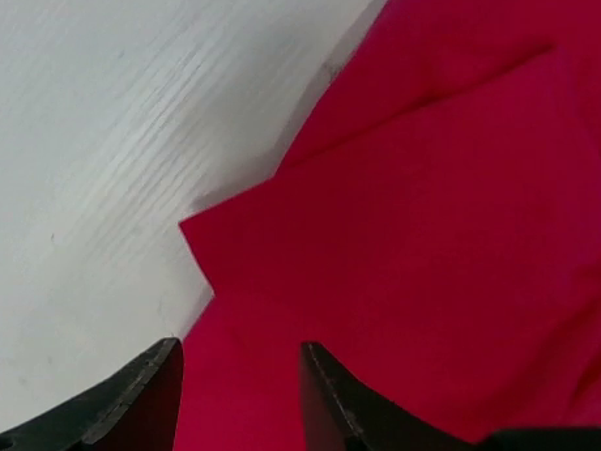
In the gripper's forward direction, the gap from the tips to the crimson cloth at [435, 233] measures 7.9cm.
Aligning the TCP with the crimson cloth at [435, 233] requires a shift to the right.
